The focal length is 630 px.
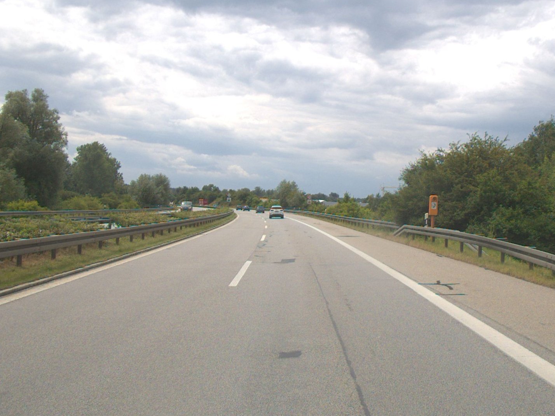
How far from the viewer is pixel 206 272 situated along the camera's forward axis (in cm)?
1566

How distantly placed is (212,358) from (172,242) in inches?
847

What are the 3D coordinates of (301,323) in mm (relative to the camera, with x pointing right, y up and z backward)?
(323, -1492, -8491)

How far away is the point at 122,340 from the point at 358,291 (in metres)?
5.31

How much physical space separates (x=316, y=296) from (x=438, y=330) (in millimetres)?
3434

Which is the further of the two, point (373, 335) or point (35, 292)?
point (35, 292)

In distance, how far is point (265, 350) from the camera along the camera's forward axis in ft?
22.6

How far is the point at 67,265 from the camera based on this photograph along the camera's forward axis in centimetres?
1536

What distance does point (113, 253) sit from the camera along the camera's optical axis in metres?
19.7

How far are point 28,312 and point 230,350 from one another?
13.6ft

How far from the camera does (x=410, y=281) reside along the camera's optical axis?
13128 millimetres

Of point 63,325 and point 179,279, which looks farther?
point 179,279

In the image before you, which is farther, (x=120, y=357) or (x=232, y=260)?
(x=232, y=260)

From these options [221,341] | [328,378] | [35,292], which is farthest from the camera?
[35,292]

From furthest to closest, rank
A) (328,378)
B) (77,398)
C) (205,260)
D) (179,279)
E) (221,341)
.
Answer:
(205,260) → (179,279) → (221,341) → (328,378) → (77,398)

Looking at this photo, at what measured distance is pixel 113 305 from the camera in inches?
407

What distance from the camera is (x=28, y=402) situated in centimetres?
507

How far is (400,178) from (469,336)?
1379 inches

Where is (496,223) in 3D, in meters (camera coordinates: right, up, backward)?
(9.80, -0.65, -27.76)

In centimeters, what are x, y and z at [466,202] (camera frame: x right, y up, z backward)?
(924, 25, -3030)

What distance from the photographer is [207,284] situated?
12952 mm

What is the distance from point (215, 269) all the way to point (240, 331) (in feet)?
27.3

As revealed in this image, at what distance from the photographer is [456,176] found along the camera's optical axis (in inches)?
1240
